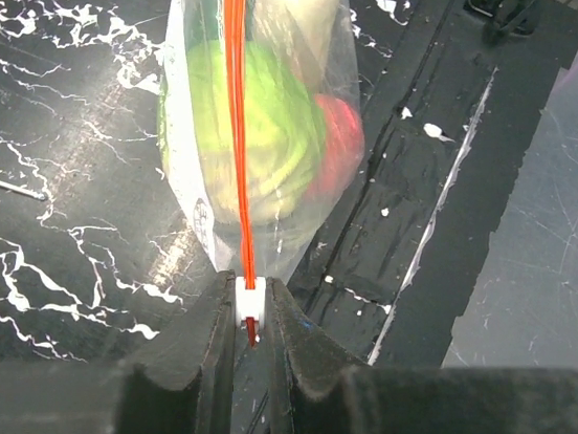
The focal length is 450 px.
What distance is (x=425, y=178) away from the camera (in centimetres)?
41.5

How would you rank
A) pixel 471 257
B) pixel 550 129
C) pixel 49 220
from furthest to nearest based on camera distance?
pixel 550 129 > pixel 471 257 > pixel 49 220

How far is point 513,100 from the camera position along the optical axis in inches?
17.21

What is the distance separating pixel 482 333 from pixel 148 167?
319mm

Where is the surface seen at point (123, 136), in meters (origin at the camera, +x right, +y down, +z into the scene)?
(-0.148, -0.071, 0.394)

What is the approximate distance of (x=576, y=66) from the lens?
0.451m

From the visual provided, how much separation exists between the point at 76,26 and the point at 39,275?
23.2 cm

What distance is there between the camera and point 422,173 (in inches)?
16.36

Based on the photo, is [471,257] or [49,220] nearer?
[49,220]

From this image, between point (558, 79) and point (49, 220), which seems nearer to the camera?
point (49, 220)

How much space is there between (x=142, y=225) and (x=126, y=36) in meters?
0.182

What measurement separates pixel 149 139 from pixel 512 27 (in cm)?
35.8

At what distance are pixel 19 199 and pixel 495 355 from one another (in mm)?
426

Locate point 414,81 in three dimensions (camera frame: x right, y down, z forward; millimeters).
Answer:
(116, -127, 435)

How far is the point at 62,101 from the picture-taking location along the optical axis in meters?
0.396

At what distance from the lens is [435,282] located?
393 mm

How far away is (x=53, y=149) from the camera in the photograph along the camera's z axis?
0.386 metres

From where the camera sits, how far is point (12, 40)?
1.325 feet

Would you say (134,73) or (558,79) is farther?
(558,79)

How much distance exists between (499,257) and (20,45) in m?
0.473

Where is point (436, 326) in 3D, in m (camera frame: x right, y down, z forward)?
(0.123, 0.092, 0.385)

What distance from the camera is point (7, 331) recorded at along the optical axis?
0.350 m

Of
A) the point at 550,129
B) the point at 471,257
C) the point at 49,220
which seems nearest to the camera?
the point at 49,220
